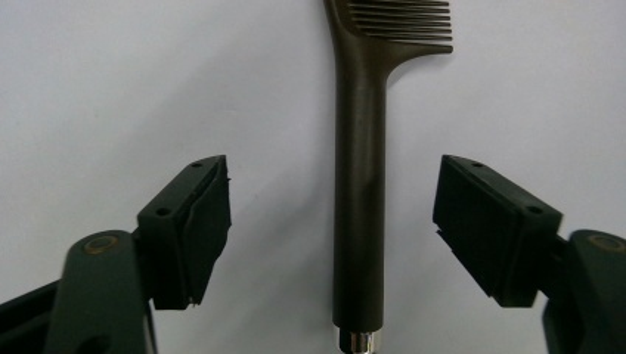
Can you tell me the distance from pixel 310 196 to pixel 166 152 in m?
0.06

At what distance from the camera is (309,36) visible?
12.8 centimetres

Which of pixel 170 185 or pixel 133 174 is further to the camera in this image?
pixel 133 174

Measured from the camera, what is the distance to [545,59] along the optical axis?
0.430 ft

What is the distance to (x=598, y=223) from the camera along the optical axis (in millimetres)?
135

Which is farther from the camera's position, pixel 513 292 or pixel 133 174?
pixel 133 174

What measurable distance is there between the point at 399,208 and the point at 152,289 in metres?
0.10

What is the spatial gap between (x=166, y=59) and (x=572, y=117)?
0.17 metres

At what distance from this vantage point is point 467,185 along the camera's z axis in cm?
8.6

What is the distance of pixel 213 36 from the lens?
128 mm

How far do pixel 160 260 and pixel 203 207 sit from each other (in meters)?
0.02

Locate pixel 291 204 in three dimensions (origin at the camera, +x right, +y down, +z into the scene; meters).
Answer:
(-0.009, 0.011, 0.132)

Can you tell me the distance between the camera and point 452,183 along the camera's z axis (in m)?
0.09

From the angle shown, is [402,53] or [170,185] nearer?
[170,185]

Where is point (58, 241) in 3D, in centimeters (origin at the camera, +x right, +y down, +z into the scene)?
(-10.5, 2.6, 13.1)

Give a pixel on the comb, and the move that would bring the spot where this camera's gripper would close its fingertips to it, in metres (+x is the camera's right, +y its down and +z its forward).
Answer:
(362,183), offset (0.008, 0.000, 0.006)

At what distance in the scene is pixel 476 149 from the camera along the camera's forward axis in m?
0.13

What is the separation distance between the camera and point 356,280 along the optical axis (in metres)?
0.12
